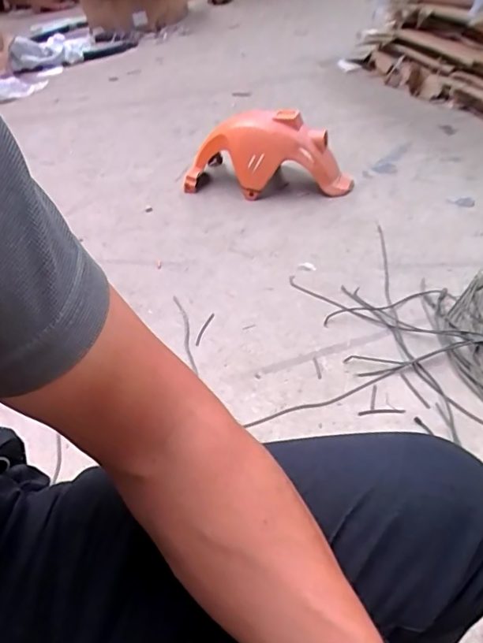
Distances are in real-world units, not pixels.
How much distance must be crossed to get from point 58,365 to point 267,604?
15.8 centimetres

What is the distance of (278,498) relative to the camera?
26.5 centimetres

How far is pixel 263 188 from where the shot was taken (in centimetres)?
135.8

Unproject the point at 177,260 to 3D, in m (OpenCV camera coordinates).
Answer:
(-0.152, -0.145, 1.158)

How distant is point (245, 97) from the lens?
210.3cm

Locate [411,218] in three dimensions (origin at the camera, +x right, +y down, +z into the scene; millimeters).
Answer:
(414, -251, 1191)

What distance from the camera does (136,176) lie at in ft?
5.164

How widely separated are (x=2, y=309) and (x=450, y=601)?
295mm

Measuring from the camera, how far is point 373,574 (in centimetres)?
29.1

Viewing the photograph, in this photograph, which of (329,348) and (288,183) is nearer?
(329,348)

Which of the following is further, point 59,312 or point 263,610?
point 263,610

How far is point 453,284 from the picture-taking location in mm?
983

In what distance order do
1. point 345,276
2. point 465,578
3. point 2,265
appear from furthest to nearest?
1. point 345,276
2. point 465,578
3. point 2,265

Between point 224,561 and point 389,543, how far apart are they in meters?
0.106

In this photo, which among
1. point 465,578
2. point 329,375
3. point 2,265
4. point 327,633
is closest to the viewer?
point 2,265

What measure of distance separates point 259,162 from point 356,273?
0.465 metres

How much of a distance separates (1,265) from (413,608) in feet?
0.950

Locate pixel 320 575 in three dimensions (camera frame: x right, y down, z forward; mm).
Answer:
(41, 133, 256)

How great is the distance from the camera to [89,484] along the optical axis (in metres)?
0.352

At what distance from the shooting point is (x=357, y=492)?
31.0cm

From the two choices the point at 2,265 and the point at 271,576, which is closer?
the point at 2,265

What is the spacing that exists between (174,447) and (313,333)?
0.691 metres

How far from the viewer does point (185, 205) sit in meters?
1.342
